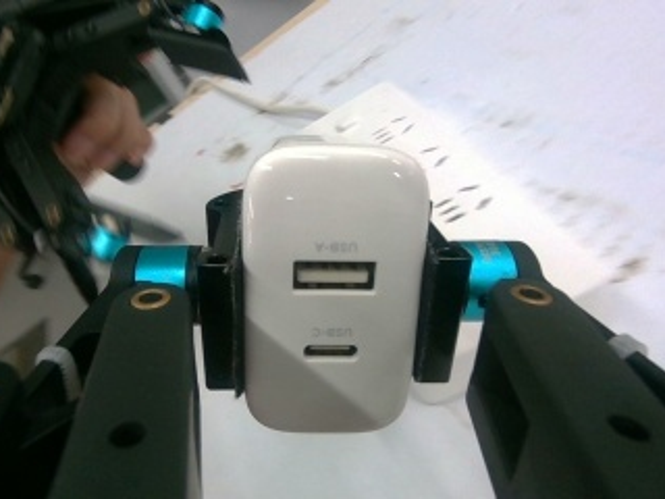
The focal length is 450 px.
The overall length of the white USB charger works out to 6.0 cm.
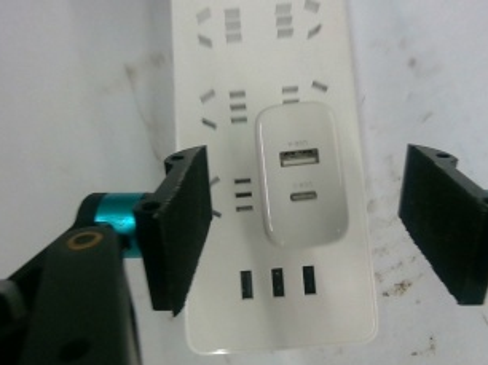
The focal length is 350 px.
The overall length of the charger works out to 6.7 cm.
